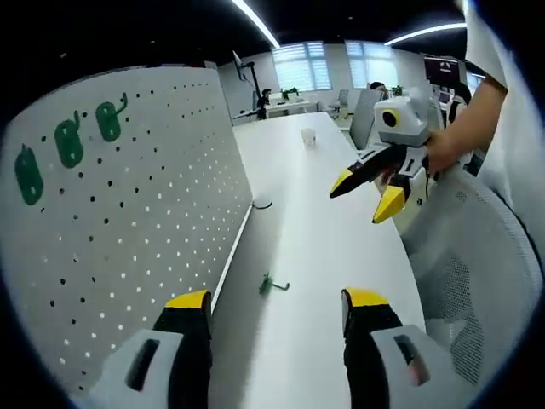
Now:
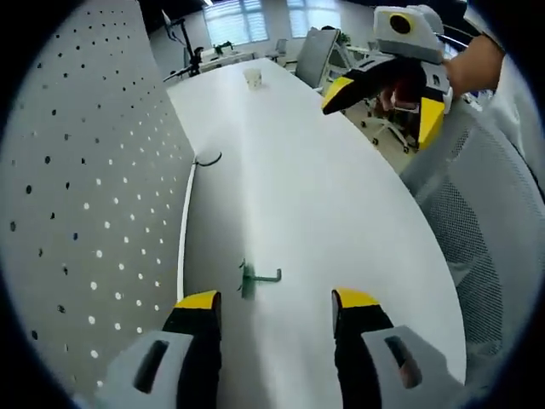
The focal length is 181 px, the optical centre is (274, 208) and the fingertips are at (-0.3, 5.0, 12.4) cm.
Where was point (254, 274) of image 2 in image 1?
[272, 282]
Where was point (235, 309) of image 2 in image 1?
[252, 304]
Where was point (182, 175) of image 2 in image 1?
[239, 212]
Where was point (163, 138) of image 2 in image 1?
[227, 179]
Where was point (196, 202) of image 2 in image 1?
[245, 236]
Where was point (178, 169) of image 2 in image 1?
[237, 206]
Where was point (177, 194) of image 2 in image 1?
[232, 226]
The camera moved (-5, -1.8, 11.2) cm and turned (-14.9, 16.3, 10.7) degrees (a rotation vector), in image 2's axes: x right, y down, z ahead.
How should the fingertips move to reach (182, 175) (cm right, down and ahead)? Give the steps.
Match in image 1: (239, 212)
Lens distortion: small
Corrected for the turn = (239, 212) rotated by (14.9, -16.3, -10.7) degrees = (176, 175)
Disparity in x = 176 - 182 = -6 px, too small to triangulate
Depth by eye ~ 27.0 cm
Right of the camera ~ -15.4 cm
Down from the camera ~ -5.5 cm
From the fingertips = (right, down, depth) - fingertips = (-15.4, -5.5, 27.0) - (-0.3, 5.0, 12.4) = (-15.1, -10.5, 14.6) cm
Is that point where the fingertips would close? no
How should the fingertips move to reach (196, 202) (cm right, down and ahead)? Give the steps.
Match in image 1: (245, 236)
Lens distortion: small
Corrected for the turn = (245, 236) rotated by (14.9, -16.3, -10.7) degrees = (191, 199)
Disparity in x = 191 - 196 = -5 px, too small to triangulate
Depth by eye ~ 27.0 cm
Right of the camera ~ -12.6 cm
Down from the camera ~ -0.9 cm
From the fingertips = (right, down, depth) - fingertips = (-12.6, -0.9, 27.0) - (-0.3, 5.0, 12.4) = (-12.3, -5.9, 14.6) cm
Is that point where the fingertips would close? no
